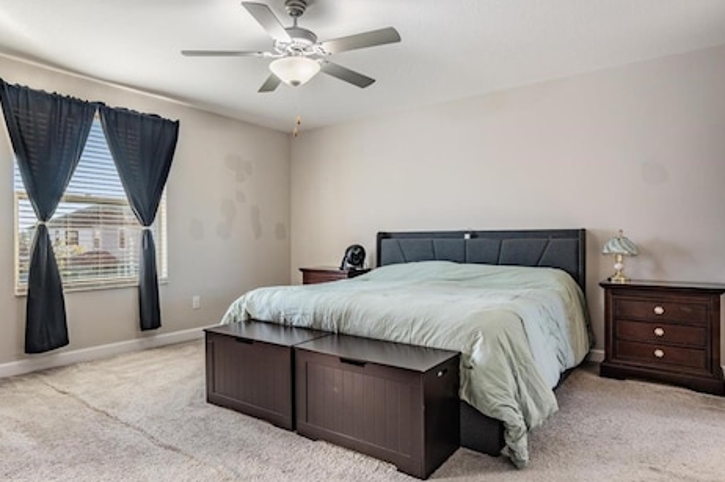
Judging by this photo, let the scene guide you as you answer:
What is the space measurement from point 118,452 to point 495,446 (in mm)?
1877

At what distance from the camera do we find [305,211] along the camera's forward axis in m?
6.07

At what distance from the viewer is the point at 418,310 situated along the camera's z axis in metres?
2.65

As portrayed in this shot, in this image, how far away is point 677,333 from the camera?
11.1 feet

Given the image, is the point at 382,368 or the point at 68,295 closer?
the point at 382,368

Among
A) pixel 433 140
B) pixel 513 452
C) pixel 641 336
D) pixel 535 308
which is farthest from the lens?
pixel 433 140

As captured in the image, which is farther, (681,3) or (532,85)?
(532,85)

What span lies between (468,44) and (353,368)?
2537 millimetres

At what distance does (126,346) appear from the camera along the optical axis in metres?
4.29

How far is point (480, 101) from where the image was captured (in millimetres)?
4715

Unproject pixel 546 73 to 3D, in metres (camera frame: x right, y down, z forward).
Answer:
(1.58, -1.45, 4.17)

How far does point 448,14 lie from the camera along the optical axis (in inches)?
120

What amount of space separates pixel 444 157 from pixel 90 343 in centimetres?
387

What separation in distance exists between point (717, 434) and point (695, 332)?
0.91 metres

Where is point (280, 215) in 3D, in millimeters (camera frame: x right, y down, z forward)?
(-1093, -326, 6040)

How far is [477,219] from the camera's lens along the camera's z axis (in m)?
4.72

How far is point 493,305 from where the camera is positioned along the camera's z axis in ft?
8.82

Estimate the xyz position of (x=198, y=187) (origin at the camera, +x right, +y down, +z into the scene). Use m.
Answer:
(-1.80, -0.58, 4.99)

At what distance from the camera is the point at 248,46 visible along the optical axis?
3.39m

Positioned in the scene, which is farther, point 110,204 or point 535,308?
point 110,204

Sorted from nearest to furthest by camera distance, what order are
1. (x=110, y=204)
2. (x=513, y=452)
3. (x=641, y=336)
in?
(x=513, y=452)
(x=641, y=336)
(x=110, y=204)

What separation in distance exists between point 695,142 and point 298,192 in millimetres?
4136

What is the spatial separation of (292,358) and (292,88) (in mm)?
2770
